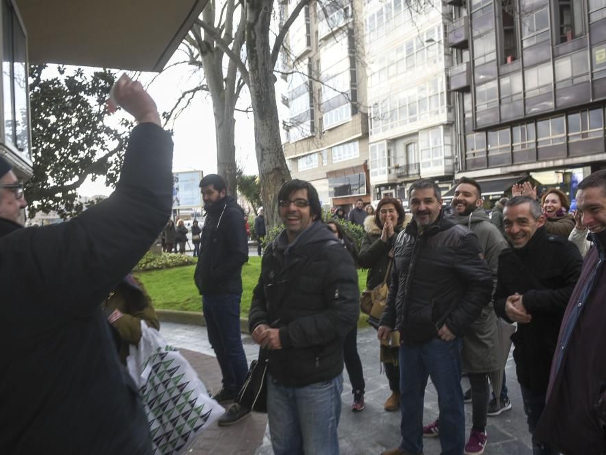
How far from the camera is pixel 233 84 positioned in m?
13.7

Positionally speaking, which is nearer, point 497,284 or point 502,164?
point 497,284

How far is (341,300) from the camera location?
2.67 m

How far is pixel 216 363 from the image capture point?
610cm

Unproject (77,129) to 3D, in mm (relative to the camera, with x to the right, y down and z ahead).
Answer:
(-2041, -888, 4294)

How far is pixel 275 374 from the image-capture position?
2719mm

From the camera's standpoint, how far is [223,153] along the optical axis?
1370 centimetres

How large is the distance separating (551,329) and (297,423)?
5.46ft

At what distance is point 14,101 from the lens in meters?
2.82

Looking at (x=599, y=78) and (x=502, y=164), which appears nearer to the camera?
(x=599, y=78)

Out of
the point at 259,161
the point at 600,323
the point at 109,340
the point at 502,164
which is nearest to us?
the point at 109,340

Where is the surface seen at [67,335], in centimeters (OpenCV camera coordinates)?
(-63, 29, 128)

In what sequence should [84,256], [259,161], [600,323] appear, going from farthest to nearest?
[259,161] → [600,323] → [84,256]

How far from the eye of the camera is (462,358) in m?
3.80

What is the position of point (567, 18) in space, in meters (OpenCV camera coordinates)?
(16.09, -12.69, 29.17)

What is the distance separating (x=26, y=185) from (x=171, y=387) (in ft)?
9.07

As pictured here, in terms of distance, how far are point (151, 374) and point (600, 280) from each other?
218 centimetres

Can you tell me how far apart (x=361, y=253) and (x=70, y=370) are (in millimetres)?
3541

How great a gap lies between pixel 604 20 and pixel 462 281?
30209 millimetres

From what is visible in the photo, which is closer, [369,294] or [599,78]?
[369,294]

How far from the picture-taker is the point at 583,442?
2.19m

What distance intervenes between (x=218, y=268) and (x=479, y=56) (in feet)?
113

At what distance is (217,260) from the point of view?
4415mm
